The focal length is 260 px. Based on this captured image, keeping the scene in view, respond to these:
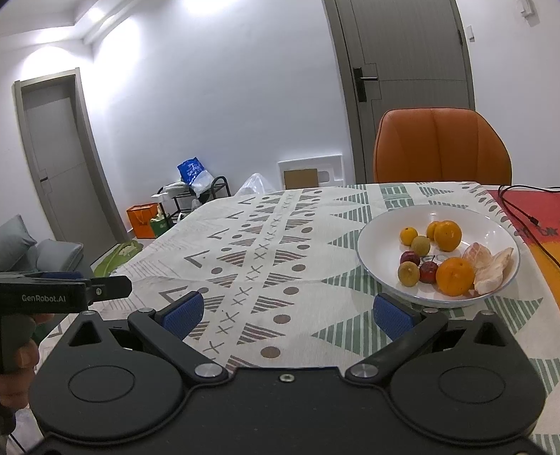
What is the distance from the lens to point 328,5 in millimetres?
1258

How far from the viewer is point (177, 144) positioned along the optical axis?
82.22 inches

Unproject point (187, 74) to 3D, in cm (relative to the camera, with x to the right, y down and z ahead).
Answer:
(-74.4, -121.6, 176.4)

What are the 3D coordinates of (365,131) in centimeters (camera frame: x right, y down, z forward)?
(55.8, -63.4, 160.7)

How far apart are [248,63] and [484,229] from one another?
1.838 m

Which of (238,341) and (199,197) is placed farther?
(199,197)

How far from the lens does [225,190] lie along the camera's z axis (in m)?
2.114

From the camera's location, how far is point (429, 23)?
1106mm

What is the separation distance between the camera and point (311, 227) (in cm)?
43.7

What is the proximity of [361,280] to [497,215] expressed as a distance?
0.264 meters

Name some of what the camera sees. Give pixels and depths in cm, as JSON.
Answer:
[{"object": "orange upholstered chair", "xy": [441, 149], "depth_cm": 71.2}, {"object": "large orange", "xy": [455, 276], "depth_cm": 22.1}, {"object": "small orange citrus", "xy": [408, 236], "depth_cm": 32.5}, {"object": "shallow round white ceramic bowl", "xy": [379, 238], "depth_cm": 33.4}, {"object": "grey door", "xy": [404, 60], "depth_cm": 129.7}]

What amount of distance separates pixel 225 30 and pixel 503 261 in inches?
82.18

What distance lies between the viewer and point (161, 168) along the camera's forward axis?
2.244 meters

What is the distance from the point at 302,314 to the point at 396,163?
604 mm

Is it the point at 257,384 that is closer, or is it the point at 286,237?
the point at 257,384

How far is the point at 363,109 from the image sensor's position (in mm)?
1544

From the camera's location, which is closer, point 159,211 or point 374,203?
point 374,203

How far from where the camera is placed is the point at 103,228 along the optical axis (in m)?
2.430
